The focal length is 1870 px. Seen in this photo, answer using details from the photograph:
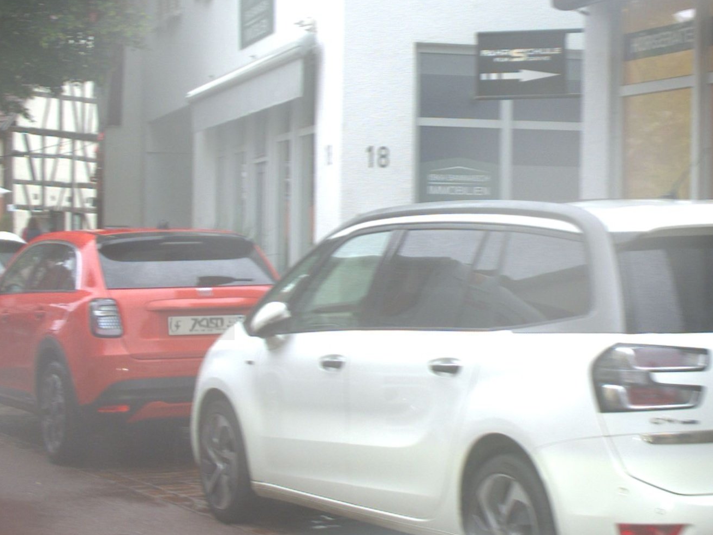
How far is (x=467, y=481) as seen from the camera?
7551mm

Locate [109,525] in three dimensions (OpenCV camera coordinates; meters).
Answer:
(-1.28, 1.33, 9.69)

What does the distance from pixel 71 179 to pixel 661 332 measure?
53272 mm

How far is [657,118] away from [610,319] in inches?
280

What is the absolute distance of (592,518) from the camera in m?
6.82

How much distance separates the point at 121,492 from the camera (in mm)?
10818

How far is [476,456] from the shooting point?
7.51m

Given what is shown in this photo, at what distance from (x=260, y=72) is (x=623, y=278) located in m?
13.7

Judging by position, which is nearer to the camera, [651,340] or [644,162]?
[651,340]

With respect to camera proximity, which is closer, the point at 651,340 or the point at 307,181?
the point at 651,340

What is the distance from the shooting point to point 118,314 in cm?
1193

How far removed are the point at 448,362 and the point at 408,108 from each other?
997cm

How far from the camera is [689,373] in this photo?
6.73 meters

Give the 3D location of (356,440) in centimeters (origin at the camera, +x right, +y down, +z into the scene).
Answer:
(0, 78, 846)

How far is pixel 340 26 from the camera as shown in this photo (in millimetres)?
18032

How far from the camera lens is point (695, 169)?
1386 centimetres

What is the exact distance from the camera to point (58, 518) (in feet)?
31.7

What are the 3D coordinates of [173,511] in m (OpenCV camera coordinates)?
(-1.00, 1.32, 10.20)

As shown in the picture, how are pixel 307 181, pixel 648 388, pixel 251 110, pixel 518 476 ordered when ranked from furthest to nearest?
pixel 251 110 > pixel 307 181 > pixel 518 476 > pixel 648 388

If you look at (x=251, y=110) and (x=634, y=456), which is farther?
(x=251, y=110)

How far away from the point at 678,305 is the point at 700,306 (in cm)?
19

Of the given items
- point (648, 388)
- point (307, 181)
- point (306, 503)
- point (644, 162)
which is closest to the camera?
point (648, 388)

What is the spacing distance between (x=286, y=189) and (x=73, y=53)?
4.43 meters
